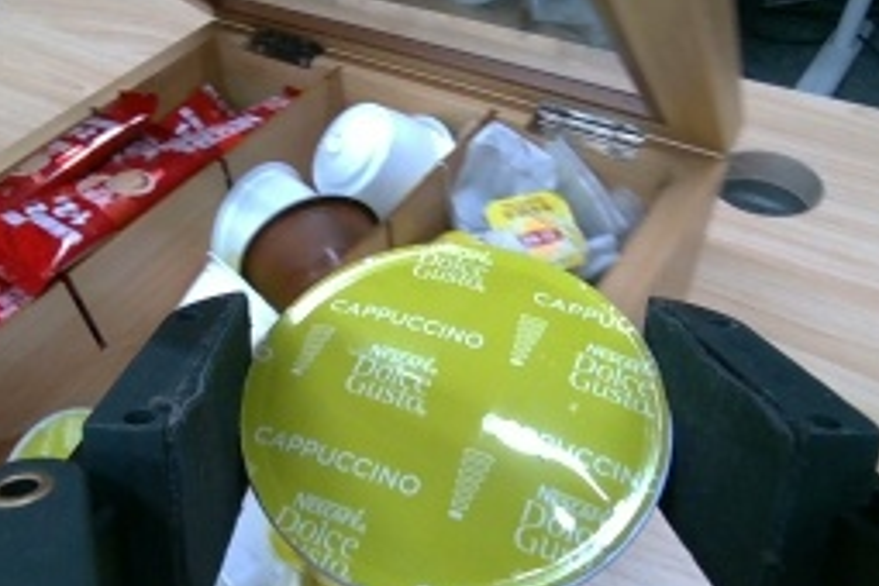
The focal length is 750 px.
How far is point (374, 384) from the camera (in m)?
0.087
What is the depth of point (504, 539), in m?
0.079
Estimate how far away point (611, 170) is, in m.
0.250
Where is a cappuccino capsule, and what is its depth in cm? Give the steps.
Location: (456, 422)
Opposite edges: (258, 494), (653, 362)
Apparent size = √((653 − 258)² + (494 − 362)²) = 416 px
Real size ≈ 4.8 cm
Distance = focal length × real size ÷ apparent size = 750 × 4.8 ÷ 416 = 8.7 cm
